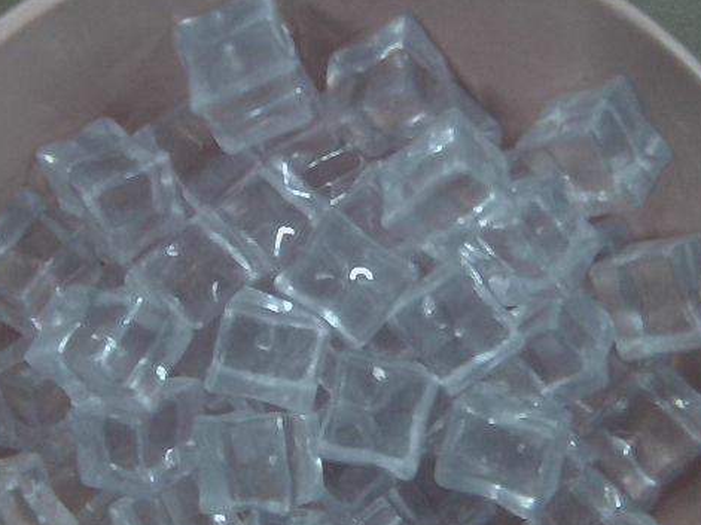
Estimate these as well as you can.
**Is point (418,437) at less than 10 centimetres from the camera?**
No.

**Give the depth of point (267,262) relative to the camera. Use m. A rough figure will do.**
0.16 metres or so.

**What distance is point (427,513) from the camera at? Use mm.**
Maybe 170 millimetres.

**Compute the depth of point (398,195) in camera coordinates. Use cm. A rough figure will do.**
It's about 16 centimetres away.

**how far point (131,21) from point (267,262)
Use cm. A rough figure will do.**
I get 6 centimetres.

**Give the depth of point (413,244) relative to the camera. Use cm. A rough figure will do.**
Close to 16 centimetres.

